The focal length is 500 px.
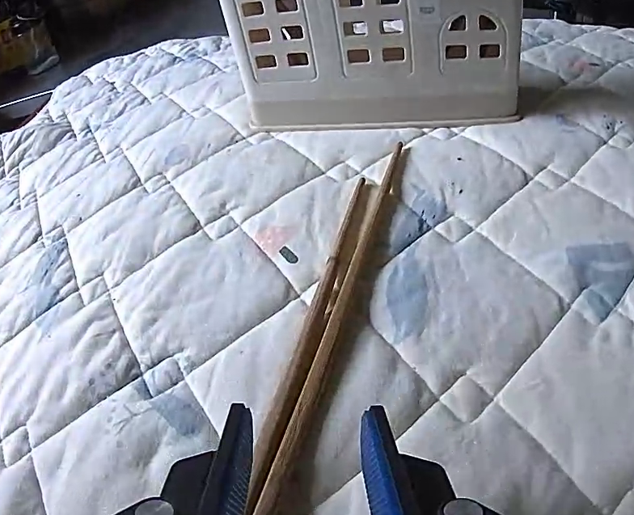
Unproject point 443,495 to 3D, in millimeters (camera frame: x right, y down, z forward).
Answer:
(24, 44, 84)

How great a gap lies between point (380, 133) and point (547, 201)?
0.400 ft

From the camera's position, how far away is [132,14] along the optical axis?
915 millimetres

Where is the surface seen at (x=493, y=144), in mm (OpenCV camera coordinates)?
(112, -73, 299)

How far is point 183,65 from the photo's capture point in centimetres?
49.5

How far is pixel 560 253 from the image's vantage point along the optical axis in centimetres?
22.3

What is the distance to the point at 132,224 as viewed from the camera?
0.29 metres

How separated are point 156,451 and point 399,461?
119mm

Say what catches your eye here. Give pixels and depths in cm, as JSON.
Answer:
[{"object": "cream utensil holder", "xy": [369, 30], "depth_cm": 28.6}, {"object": "white quilted cloth", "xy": [587, 248], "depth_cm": 22.3}]

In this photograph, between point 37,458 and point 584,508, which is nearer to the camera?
point 584,508

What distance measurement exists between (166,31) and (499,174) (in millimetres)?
658

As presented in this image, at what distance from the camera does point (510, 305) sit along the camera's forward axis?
206mm

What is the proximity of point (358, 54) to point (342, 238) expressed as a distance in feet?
0.44

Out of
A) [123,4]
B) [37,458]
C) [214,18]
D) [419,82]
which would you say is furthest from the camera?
[123,4]

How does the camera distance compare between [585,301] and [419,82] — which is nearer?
[585,301]

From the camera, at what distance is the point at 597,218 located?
237 millimetres

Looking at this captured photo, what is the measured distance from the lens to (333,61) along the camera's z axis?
1.002 ft

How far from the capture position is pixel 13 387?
0.689 ft
